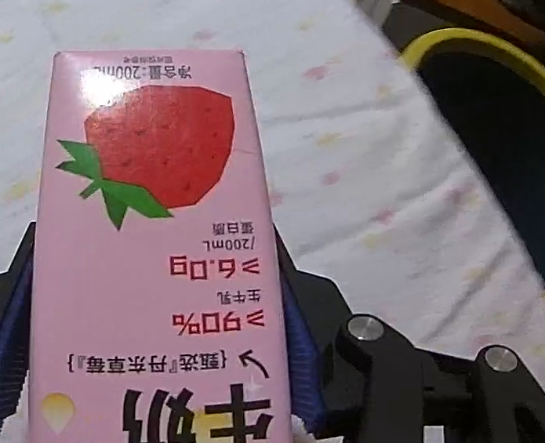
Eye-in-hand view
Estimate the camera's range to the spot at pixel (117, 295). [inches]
3.4 inches
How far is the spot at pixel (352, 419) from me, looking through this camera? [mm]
75 millimeters
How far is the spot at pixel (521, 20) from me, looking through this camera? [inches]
26.5 inches
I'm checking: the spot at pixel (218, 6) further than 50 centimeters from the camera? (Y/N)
N
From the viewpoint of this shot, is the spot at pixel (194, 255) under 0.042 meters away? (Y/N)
N
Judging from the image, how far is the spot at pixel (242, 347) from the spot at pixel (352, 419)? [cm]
2.6 centimeters
